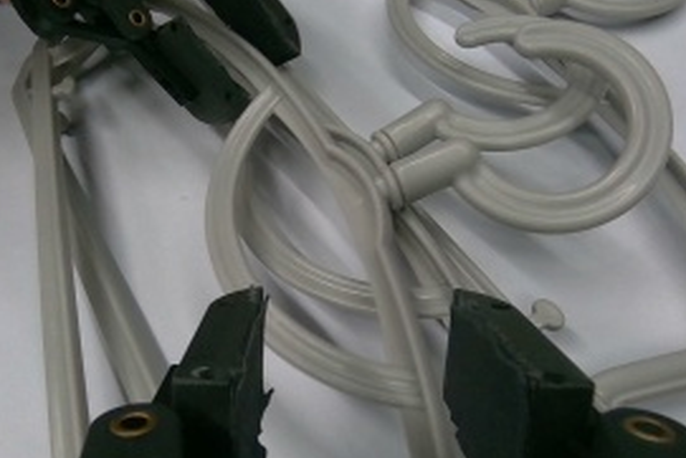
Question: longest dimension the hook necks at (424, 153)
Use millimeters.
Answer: 30 mm

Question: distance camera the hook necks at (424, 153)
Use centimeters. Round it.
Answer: 17 cm

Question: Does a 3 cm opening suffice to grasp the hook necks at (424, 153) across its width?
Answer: Yes

